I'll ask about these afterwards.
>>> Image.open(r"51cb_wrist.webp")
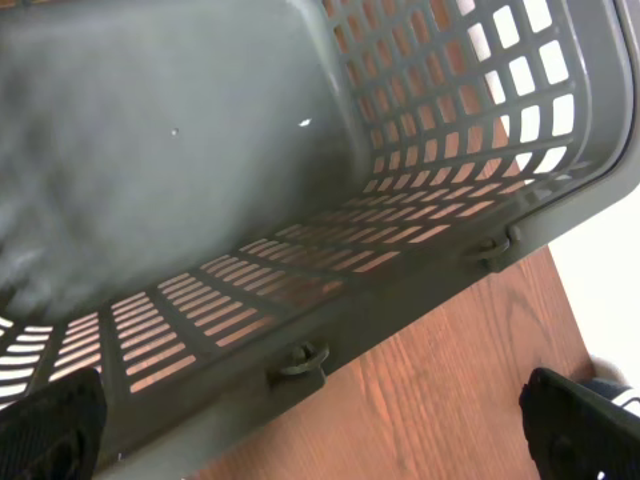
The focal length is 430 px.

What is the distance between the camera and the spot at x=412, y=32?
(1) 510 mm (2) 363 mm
2
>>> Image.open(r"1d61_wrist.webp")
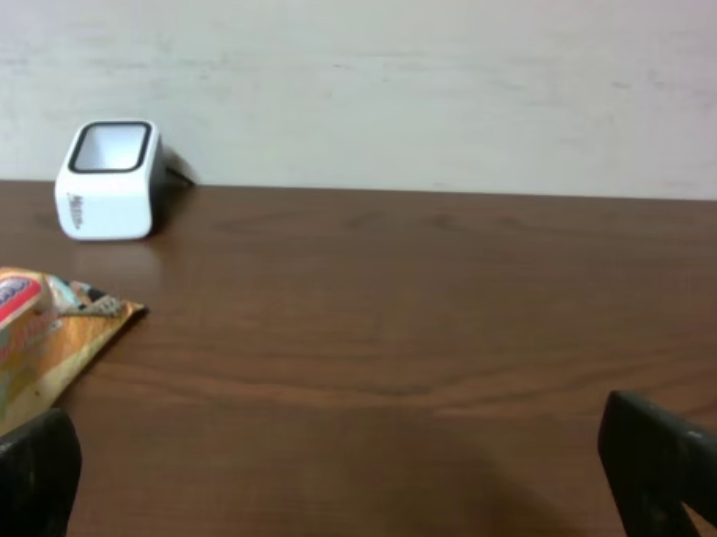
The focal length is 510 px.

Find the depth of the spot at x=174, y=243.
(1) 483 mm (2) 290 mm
1
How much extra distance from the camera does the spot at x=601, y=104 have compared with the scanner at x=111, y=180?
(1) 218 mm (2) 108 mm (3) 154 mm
2
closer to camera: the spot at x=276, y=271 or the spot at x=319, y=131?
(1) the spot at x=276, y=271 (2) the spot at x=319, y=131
1
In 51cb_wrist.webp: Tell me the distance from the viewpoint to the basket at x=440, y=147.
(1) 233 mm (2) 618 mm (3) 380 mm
3
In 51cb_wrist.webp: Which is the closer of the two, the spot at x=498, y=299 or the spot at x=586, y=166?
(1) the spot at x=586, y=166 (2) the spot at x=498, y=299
1
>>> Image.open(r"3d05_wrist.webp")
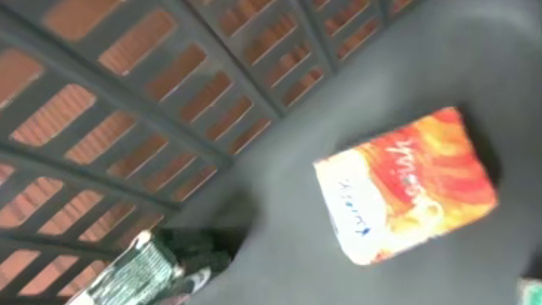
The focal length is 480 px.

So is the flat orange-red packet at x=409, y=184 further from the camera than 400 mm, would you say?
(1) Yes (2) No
2
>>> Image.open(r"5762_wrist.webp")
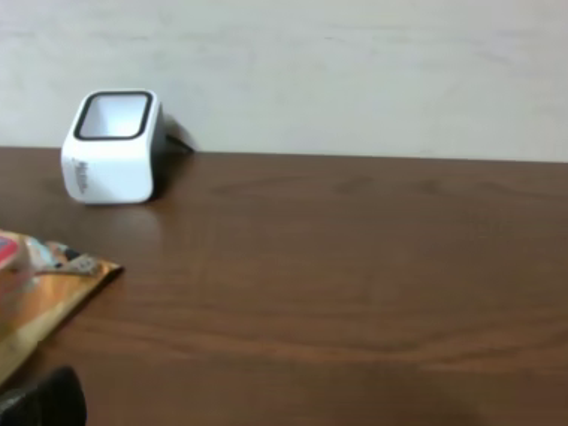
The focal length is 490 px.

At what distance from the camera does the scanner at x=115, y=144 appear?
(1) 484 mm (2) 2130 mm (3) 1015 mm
1
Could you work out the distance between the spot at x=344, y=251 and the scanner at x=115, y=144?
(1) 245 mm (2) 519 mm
1
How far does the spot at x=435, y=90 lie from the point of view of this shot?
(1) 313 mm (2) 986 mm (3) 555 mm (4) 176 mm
3
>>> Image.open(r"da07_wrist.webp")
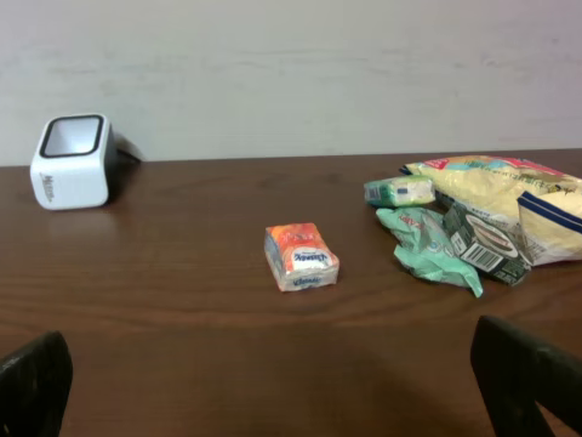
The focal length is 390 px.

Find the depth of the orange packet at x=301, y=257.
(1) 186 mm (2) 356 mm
2
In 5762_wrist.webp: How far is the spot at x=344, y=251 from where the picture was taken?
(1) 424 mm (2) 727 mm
1
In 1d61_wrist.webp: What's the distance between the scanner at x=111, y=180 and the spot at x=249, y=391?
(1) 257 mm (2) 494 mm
1
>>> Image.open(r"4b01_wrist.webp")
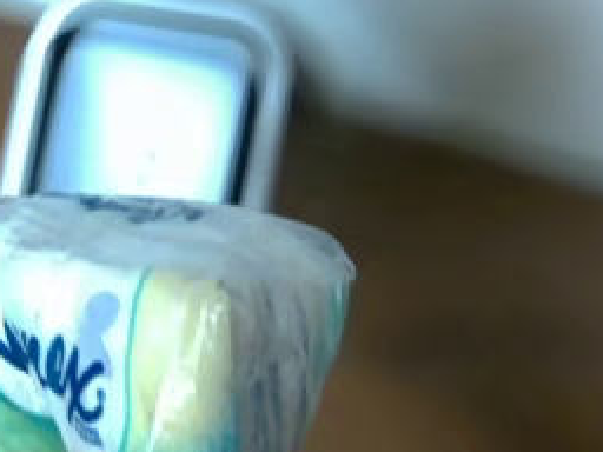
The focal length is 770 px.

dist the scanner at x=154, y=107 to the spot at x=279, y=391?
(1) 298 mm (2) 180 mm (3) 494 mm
2
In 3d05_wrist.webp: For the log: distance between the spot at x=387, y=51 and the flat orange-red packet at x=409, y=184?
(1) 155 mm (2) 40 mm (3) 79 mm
3
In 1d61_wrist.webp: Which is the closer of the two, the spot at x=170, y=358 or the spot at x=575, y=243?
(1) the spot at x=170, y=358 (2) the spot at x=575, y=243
1
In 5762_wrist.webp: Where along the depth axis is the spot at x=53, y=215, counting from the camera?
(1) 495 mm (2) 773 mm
1
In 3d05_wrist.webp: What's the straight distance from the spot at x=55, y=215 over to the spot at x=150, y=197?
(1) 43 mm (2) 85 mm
1
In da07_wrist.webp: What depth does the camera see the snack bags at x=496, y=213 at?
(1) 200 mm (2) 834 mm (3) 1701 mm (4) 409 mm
4
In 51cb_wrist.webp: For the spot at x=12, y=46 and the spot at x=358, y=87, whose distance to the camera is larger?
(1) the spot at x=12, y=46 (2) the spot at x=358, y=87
2
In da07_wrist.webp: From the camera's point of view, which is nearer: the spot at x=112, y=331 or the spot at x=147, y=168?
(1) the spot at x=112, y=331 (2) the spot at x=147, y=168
1
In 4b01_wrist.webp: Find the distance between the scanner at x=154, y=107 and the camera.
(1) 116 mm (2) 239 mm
2
